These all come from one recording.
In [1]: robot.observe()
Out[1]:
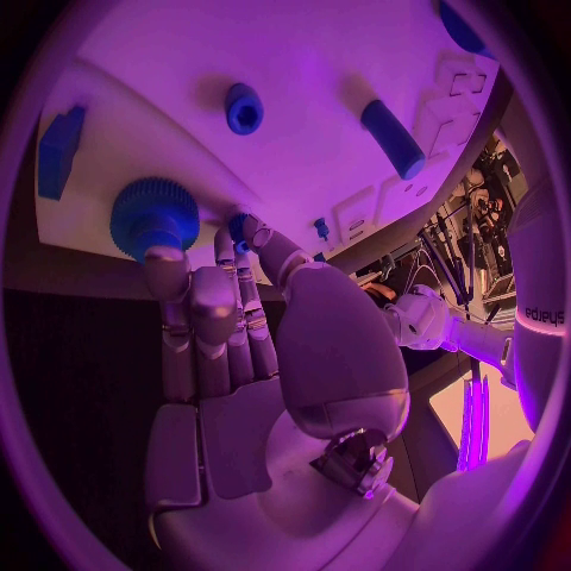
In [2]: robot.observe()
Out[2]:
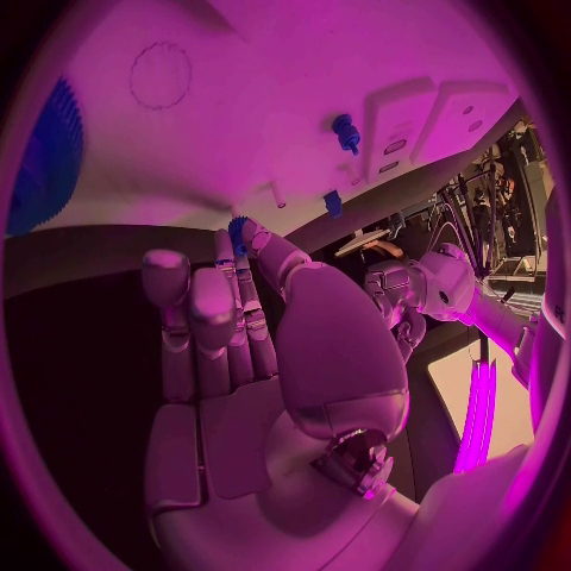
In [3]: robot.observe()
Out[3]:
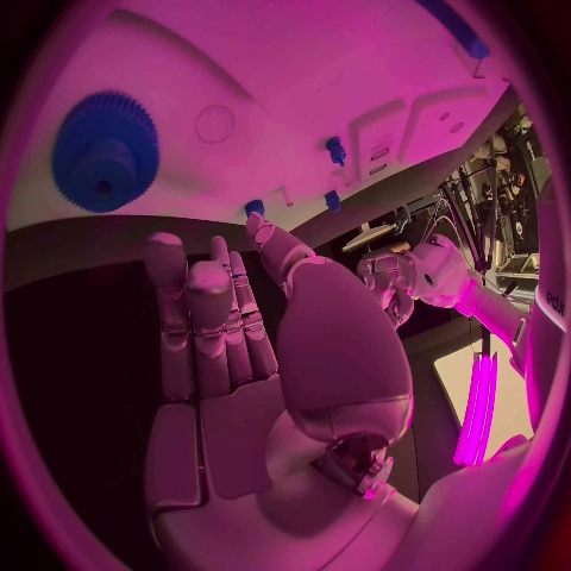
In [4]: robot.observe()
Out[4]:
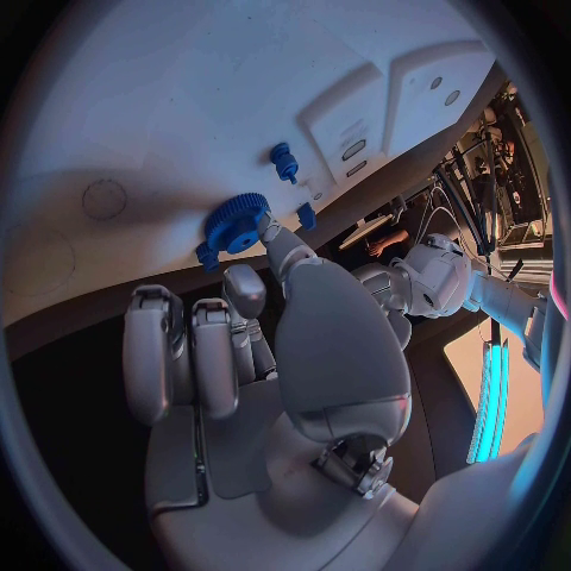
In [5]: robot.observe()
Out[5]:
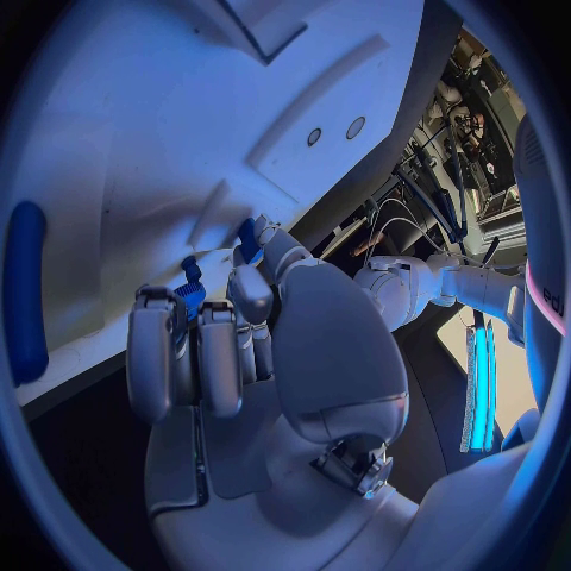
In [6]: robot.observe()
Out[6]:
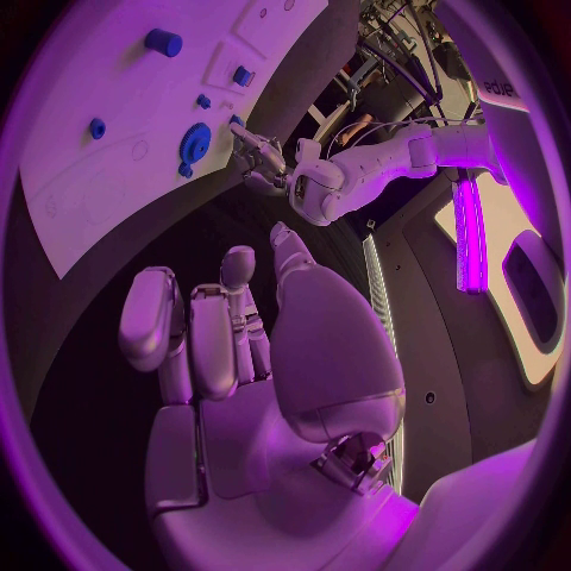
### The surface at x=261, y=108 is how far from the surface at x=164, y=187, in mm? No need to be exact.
262

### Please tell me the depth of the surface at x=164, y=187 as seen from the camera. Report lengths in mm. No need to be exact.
210

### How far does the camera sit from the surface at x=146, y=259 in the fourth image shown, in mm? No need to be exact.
103

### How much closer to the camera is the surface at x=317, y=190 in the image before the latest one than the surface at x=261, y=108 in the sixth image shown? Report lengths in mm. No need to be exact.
110

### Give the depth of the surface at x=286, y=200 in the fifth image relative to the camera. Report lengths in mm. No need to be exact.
154

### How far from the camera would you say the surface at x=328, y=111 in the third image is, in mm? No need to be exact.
84

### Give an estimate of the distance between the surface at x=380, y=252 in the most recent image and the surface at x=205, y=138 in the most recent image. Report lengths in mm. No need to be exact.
2702

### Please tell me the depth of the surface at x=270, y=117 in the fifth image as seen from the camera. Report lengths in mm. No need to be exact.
69

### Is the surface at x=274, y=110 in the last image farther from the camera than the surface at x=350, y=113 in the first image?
yes

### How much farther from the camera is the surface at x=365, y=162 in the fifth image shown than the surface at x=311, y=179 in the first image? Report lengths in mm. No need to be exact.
104

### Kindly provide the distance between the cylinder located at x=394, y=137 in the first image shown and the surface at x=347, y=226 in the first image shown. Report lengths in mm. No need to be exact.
151

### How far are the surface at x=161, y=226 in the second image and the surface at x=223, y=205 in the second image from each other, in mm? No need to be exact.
58

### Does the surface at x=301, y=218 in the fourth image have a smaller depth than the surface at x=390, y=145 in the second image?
no

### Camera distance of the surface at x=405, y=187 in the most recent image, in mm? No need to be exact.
2224

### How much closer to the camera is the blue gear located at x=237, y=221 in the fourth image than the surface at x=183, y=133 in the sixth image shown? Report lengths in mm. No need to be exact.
50

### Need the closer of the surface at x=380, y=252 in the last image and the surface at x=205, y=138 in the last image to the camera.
surface at x=205, y=138 in the last image

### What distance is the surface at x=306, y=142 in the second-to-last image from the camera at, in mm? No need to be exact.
91

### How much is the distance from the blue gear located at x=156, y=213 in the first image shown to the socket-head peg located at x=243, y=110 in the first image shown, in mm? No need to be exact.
66

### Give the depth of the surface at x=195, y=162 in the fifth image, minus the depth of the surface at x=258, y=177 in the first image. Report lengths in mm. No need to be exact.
-25

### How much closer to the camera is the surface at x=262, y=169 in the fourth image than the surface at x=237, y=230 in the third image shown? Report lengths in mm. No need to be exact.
144

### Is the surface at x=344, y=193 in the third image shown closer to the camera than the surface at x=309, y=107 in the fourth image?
no

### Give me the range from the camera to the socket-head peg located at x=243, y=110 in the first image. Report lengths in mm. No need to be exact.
41

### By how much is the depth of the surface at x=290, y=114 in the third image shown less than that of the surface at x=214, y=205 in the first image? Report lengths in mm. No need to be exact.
22

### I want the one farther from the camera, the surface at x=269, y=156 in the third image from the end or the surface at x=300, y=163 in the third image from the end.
surface at x=300, y=163 in the third image from the end

